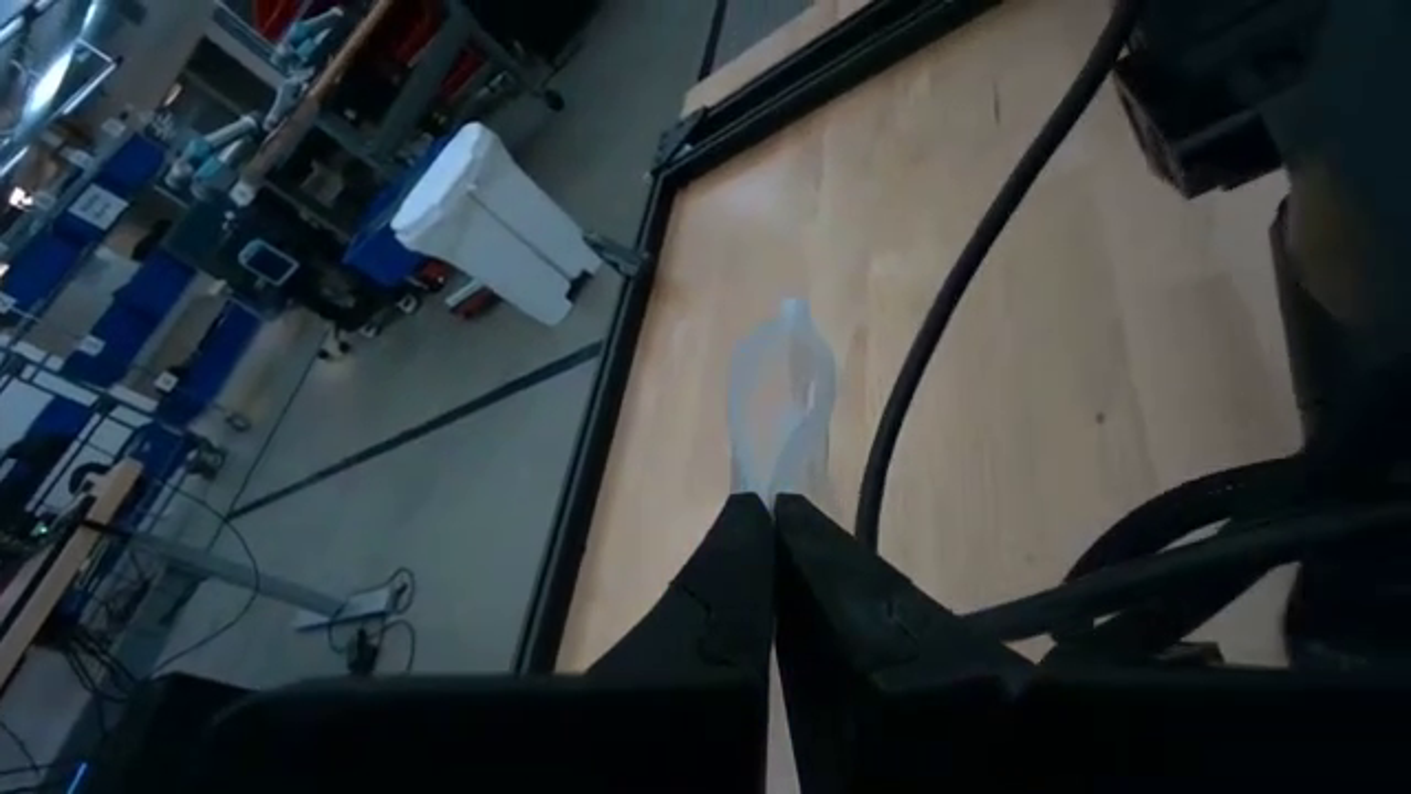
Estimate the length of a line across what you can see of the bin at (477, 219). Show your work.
Real size ≈ 59.7 cm
Opposite edges: (425, 173), (580, 274)
Size in the image = √((580 - 425)² + (274 - 173)²) = 185 px
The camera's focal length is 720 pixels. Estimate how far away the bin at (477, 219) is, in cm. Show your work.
Distance from the camera = focal length × real size / size in the image = 720 × 59.7 / 185 = 232.3 cm
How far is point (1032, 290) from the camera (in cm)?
35.6
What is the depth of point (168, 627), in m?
3.614
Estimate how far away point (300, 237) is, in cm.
346.1
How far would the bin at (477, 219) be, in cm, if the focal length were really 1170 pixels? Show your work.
Distance from the camera = focal length × real size / size in the image = 1170 × 59.7 / 185 = 377.6 cm
